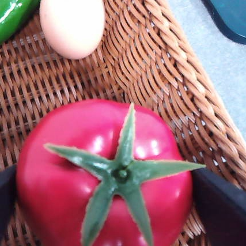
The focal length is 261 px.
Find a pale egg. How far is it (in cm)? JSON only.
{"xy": [72, 14], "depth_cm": 16.3}
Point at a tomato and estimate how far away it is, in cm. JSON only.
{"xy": [103, 174], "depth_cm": 9.3}
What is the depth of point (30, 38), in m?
0.199
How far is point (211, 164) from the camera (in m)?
0.134
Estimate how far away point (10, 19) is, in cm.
17.9
